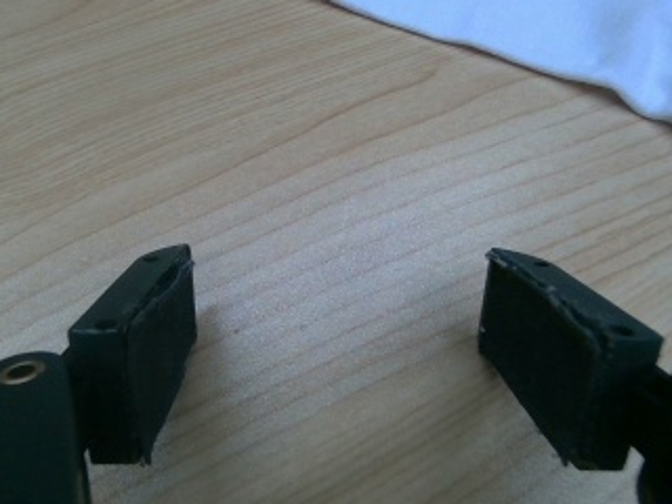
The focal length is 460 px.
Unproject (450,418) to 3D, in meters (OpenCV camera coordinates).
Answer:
(0.024, 0.035, 0.098)

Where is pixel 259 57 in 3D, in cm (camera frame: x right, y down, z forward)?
(-2.6, -6.5, 15.0)

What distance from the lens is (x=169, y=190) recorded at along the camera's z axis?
120 millimetres

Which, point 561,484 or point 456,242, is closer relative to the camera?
point 561,484

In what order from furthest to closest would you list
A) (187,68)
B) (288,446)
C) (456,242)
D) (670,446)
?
(187,68), (456,242), (288,446), (670,446)

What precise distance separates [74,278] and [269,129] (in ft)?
0.22

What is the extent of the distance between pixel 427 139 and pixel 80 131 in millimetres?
103

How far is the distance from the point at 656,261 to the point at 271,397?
102 millimetres

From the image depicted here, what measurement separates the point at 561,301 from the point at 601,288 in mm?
57

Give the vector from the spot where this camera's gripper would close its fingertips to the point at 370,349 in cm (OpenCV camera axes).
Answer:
(0.8, 1.5, -0.9)

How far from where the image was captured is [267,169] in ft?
0.41

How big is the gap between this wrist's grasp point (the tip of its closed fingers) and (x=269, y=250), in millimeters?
18

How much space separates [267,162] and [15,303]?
0.240 feet

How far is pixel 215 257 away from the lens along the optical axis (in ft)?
0.37

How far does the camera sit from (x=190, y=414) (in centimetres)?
9.3

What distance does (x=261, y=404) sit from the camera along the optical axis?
95 mm

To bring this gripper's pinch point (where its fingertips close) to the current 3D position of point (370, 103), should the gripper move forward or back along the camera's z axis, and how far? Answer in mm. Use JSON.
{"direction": "forward", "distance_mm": 30}

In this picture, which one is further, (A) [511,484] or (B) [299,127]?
(B) [299,127]

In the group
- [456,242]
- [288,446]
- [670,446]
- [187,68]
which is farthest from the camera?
[187,68]

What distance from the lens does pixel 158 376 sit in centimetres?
7.2

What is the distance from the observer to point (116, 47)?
147mm

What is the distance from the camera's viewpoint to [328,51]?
6.05 inches

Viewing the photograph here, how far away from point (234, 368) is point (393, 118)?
0.287 ft

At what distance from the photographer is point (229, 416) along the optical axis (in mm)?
93

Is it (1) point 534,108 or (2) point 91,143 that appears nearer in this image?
(2) point 91,143

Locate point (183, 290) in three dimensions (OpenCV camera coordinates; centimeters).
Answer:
(-2.9, 0.7, 8.3)

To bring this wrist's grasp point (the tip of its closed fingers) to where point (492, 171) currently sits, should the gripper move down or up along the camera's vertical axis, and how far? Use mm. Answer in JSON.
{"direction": "up", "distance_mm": 29}
